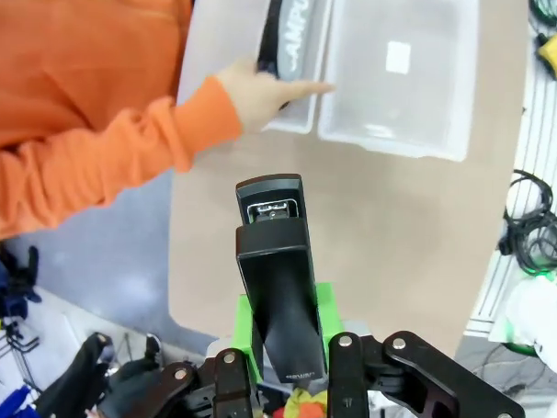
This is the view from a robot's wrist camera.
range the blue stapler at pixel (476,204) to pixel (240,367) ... not in view
